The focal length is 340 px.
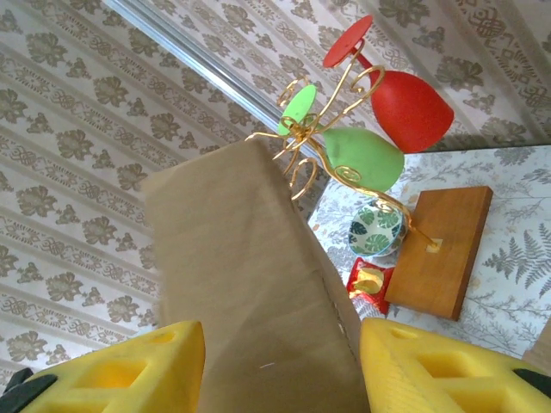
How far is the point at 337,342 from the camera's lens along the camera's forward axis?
98mm

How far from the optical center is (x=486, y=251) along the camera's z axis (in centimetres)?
48.0

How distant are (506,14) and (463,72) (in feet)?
0.346

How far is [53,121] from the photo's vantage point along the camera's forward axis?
0.696 metres

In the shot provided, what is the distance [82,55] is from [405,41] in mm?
648

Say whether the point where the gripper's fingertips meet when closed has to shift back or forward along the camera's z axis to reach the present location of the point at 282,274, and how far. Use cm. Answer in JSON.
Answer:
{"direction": "forward", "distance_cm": 1.7}

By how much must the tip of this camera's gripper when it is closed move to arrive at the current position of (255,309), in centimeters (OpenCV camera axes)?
(-0.8, -0.3, 1.4)

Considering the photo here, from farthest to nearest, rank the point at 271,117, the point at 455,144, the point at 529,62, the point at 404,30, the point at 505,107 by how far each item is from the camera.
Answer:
the point at 271,117 → the point at 455,144 → the point at 505,107 → the point at 404,30 → the point at 529,62

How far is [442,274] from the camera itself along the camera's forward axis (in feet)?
1.631

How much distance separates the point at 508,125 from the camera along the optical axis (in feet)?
1.690

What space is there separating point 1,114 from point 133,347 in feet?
2.645

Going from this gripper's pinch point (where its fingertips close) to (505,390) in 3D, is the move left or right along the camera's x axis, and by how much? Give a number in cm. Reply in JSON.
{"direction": "right", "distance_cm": 3.8}

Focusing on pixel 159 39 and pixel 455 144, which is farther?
pixel 159 39

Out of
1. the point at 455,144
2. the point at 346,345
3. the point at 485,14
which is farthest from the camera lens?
the point at 455,144

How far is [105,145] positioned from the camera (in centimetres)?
74.3

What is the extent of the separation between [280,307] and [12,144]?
0.793m

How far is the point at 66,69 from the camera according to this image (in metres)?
0.698

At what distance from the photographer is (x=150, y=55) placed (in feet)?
2.510

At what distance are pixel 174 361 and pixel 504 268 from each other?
1.656 feet

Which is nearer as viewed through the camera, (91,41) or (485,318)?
(485,318)

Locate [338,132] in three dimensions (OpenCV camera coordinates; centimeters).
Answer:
(8.1, -9.9, 45.0)

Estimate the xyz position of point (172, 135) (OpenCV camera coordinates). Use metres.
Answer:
(-0.253, -0.170, 0.805)

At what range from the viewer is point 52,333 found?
2.400ft

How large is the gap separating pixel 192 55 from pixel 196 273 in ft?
2.557

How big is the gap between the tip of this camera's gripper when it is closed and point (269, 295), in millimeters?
17

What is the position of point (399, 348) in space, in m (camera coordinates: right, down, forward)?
(0.026, 0.030, 0.071)

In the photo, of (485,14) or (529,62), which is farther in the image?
(529,62)
